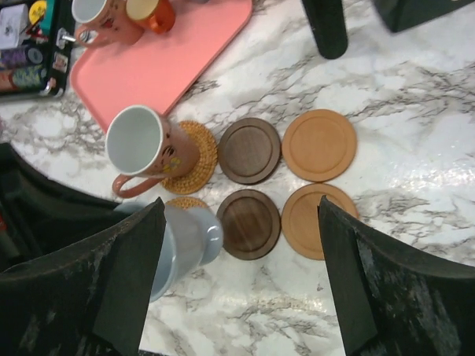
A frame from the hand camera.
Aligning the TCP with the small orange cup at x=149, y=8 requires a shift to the left.
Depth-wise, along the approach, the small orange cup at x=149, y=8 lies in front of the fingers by 0.381 meters.
